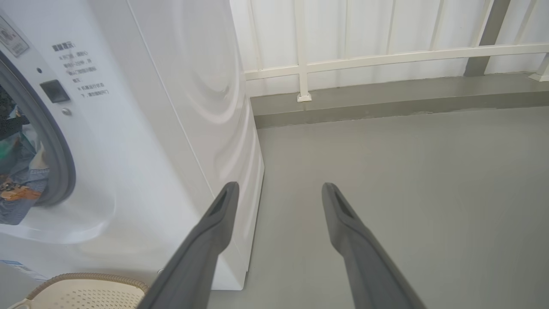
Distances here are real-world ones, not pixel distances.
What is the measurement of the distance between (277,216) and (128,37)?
0.54 m

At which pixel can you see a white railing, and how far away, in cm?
[386, 60], 101.3 cm

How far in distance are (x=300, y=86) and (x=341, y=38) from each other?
0.30 meters

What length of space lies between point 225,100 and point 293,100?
776 mm

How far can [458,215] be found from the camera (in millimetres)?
548

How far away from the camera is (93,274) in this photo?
0.41m

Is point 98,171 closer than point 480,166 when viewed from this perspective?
Yes

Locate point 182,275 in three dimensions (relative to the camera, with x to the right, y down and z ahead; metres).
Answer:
(-0.026, 0.030, 0.060)

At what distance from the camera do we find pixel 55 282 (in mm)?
405

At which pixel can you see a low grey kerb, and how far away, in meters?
(386, 98), 0.995 meters

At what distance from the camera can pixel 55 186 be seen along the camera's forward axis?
30.3 cm

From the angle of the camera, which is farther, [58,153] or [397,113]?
[397,113]

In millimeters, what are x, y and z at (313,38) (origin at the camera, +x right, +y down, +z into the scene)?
(201, -664, 1047)

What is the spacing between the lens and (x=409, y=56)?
3.237 feet

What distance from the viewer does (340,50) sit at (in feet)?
3.50

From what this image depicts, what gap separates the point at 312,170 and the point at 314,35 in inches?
28.48

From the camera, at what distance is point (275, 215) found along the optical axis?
63.9cm

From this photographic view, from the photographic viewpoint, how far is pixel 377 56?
39.94 inches

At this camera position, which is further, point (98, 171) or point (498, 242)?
point (498, 242)
